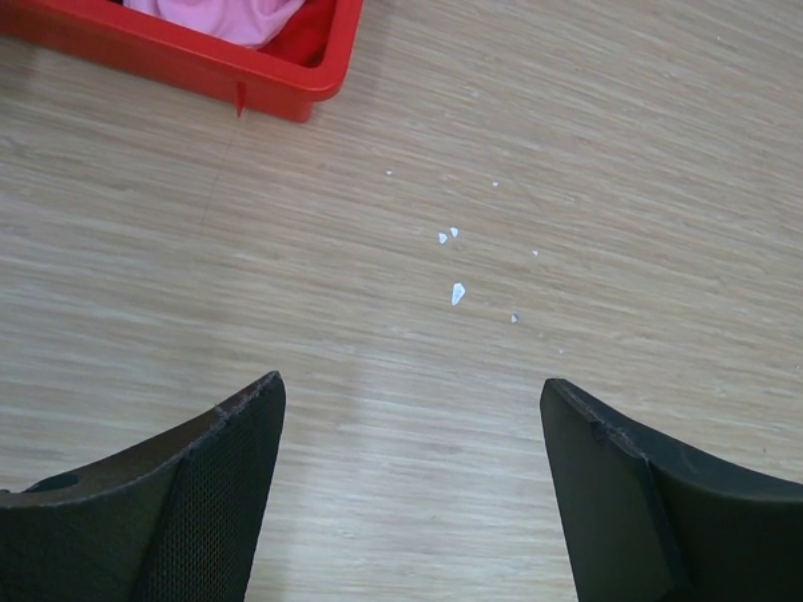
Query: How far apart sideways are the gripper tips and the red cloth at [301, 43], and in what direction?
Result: 7.6 cm to the left
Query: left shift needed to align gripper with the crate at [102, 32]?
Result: Yes
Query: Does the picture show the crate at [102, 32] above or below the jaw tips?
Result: Above
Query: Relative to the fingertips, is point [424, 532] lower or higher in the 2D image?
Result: Lower
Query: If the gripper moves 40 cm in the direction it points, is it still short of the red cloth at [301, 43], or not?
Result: No
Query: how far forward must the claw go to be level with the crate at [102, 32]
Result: 20.1 cm
